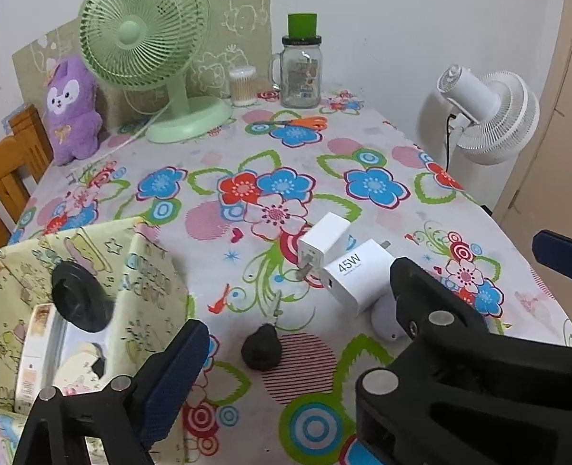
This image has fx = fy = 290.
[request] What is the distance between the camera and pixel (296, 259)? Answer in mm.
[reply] 279 millimeters.
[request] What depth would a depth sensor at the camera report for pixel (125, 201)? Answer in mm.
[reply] 363 millimeters.
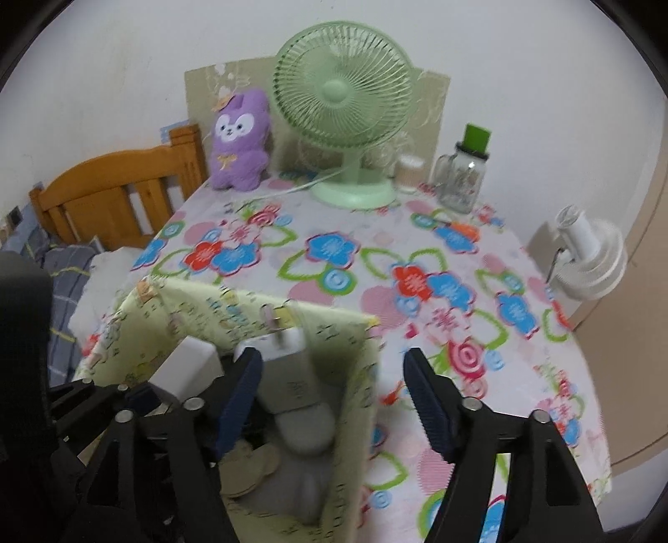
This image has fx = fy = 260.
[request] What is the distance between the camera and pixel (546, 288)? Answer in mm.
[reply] 339 millimeters.
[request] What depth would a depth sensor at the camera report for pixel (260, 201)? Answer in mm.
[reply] 461 millimeters.
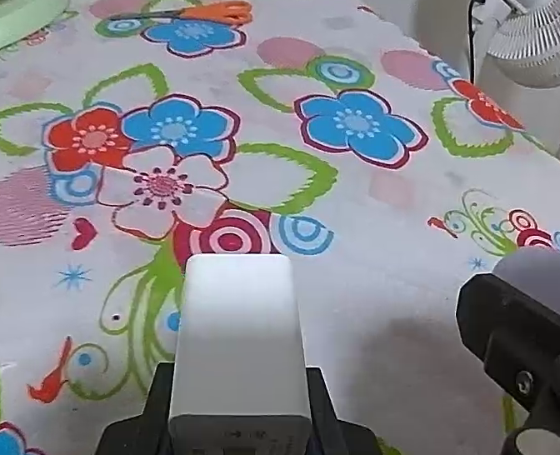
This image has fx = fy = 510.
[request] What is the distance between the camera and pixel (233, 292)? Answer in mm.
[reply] 111 millimeters.
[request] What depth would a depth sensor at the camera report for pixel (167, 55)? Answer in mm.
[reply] 370 millimeters.
